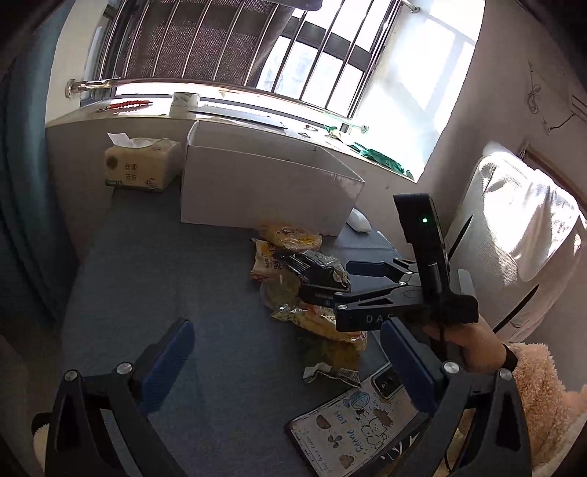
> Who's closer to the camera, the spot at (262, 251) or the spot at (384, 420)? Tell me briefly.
Looks like the spot at (384, 420).
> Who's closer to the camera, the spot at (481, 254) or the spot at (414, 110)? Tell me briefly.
Looks like the spot at (481, 254).
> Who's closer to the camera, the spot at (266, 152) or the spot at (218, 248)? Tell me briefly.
Looks like the spot at (218, 248).
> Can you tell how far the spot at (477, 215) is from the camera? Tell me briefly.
572 millimeters.
